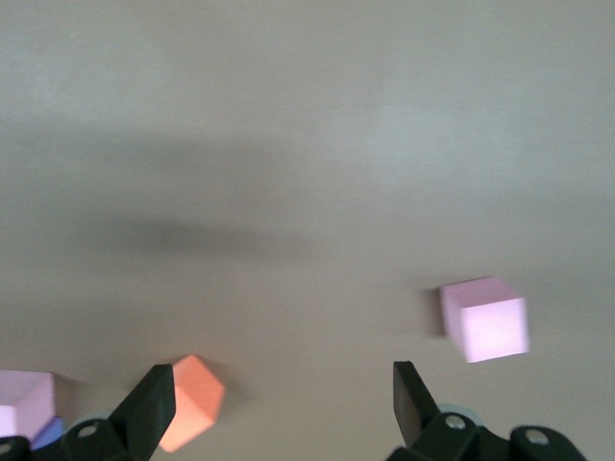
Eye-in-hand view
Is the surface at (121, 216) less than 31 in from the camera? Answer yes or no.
Yes.
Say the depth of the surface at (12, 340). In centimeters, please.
I'd say 43.2 cm.
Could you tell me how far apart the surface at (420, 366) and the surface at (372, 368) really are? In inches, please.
Approximately 2.3 in.
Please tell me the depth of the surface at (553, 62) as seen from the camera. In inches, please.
14.7 in.
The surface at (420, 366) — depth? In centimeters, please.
45.0 cm, roughly.
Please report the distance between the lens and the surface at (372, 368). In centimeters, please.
Looks like 45.0 cm.
